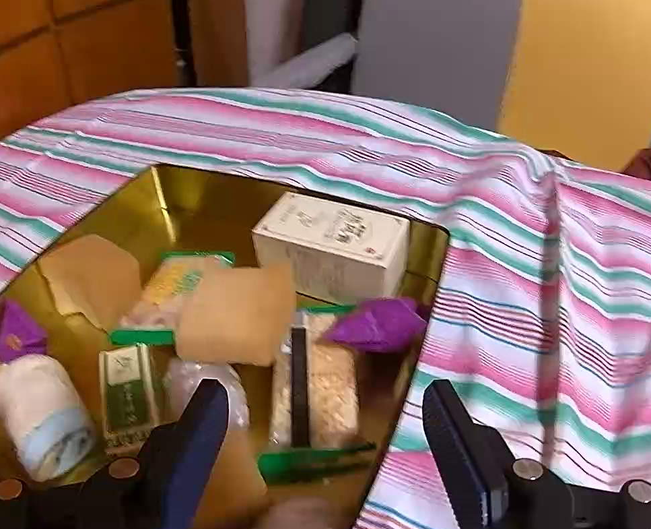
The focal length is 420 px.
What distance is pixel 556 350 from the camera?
24.6cm

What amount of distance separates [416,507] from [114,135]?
57.0cm

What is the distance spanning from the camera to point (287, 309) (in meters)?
0.23

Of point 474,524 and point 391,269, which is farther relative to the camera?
point 391,269

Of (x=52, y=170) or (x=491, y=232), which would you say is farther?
(x=52, y=170)

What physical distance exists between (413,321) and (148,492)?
17.3 centimetres

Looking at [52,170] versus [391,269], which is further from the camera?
[52,170]

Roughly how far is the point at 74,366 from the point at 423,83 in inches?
35.96

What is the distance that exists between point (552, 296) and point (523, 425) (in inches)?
4.49

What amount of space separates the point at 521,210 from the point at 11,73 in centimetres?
88.5

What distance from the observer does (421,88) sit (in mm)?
900

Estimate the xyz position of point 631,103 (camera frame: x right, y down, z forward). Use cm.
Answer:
(68.5, -36.6, 68.6)

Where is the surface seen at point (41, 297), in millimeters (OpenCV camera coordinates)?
(-220, 24, 265)

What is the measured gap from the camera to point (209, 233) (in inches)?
13.91

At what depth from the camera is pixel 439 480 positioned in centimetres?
19.4

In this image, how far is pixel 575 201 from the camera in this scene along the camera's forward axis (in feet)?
1.28

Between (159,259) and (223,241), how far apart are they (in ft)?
0.19

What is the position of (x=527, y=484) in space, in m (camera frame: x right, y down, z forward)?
(0.040, 0.043, 0.066)

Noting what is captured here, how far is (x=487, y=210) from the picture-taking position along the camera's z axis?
0.35 m

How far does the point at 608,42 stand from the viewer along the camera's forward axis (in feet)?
2.13

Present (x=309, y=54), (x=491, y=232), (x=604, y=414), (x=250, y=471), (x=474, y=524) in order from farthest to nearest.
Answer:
(x=309, y=54) → (x=491, y=232) → (x=604, y=414) → (x=250, y=471) → (x=474, y=524)

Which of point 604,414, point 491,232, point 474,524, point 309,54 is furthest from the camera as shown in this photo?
point 309,54

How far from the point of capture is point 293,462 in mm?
195
